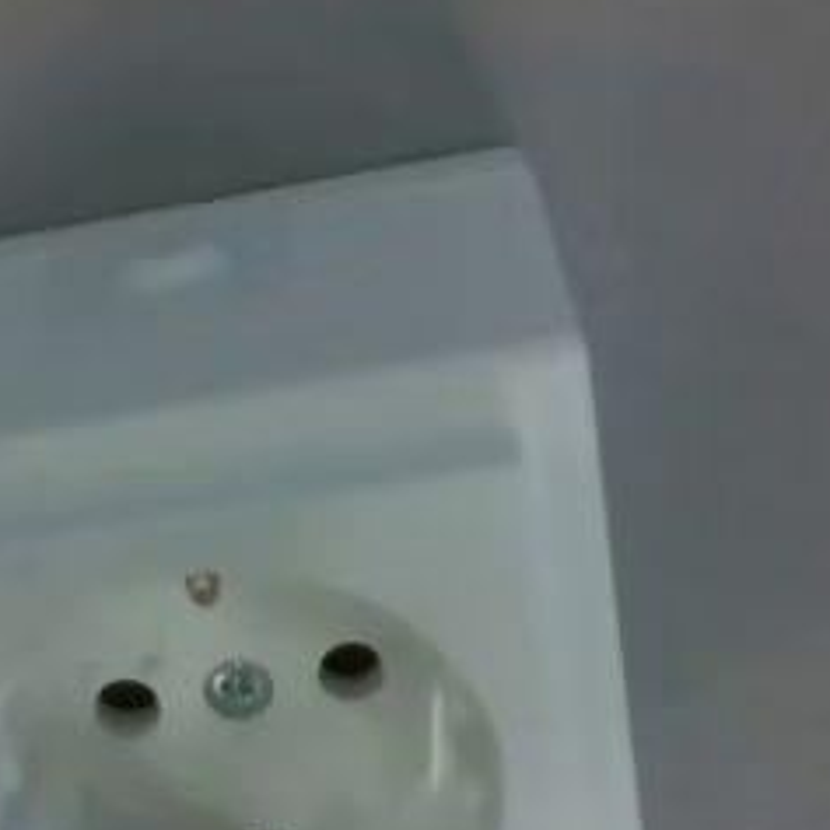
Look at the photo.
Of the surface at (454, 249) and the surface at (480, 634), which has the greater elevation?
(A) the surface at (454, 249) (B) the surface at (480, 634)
B
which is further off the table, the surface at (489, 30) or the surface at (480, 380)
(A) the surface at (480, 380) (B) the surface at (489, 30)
A
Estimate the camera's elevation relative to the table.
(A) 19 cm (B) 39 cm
A
